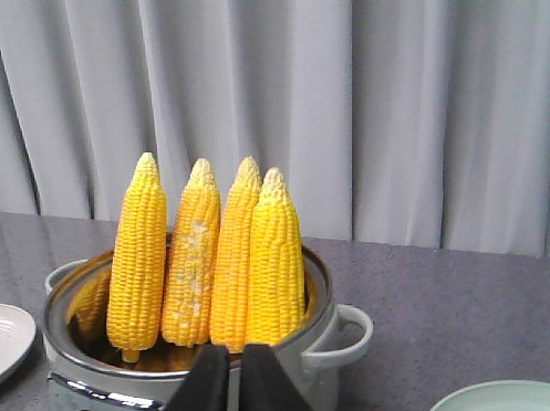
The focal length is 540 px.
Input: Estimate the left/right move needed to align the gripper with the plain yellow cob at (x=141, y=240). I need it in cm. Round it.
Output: Left: 8 cm.
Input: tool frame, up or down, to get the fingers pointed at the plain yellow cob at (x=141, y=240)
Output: Down.
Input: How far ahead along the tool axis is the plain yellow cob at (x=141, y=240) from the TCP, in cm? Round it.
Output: Roughly 36 cm.
